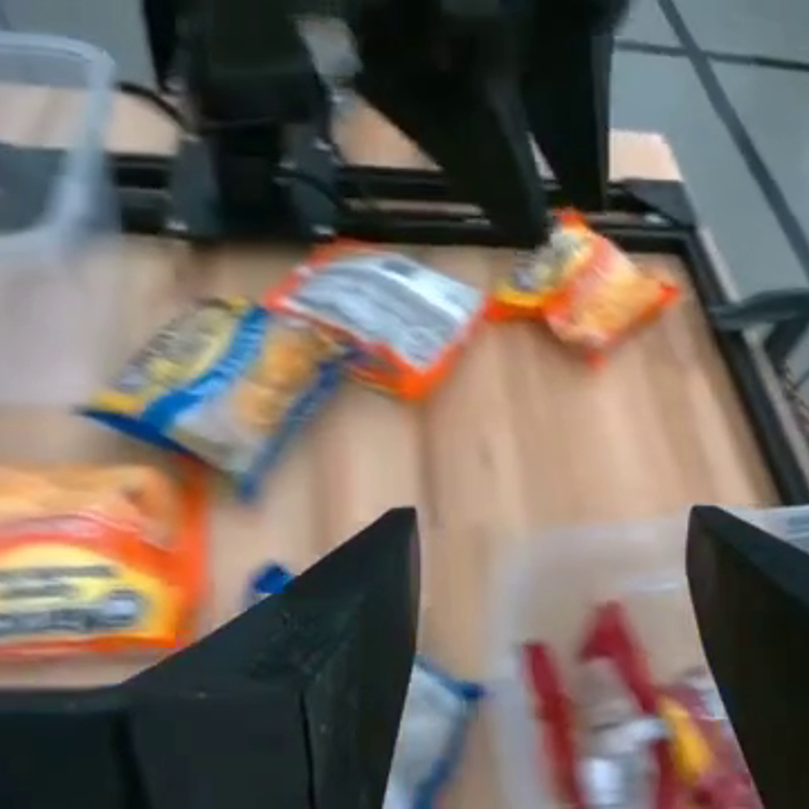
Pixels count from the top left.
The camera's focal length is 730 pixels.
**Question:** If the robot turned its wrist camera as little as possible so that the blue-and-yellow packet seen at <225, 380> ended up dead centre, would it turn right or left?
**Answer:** left

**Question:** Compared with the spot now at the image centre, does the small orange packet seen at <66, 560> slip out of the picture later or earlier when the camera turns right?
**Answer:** earlier

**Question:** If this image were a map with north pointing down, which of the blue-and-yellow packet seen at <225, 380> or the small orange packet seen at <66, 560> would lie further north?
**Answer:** the small orange packet

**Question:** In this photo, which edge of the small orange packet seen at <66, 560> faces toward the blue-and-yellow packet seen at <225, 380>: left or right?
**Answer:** right

